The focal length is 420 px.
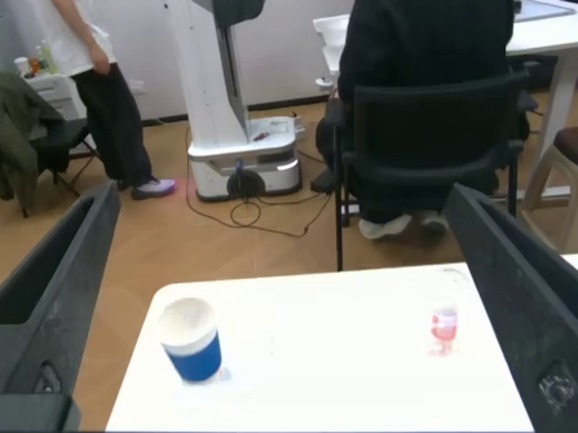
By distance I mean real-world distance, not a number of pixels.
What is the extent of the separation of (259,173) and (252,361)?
5.513 ft

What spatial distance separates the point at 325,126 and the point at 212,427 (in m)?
1.35

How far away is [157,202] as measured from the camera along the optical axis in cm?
230.7

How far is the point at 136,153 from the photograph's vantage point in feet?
7.28

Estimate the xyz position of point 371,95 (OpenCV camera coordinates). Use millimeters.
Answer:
(215, -320, 1119)

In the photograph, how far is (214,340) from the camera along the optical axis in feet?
1.61

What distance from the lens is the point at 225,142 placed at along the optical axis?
2.12m

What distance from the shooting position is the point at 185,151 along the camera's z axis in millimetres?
2824

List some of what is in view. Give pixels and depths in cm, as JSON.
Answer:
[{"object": "pinkish tube", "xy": [442, 330], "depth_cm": 50.1}]

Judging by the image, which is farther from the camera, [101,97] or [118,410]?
[101,97]

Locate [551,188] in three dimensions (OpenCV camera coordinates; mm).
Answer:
(1154, -127, 1948)

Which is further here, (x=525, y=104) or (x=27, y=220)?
(x=27, y=220)

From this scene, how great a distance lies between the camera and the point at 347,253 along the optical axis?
1786 millimetres

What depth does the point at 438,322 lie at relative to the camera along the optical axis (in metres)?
0.49

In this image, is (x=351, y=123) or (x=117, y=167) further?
(x=117, y=167)

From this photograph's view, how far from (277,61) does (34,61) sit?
1.77 m

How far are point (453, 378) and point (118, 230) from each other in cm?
193.6

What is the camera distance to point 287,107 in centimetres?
350.0
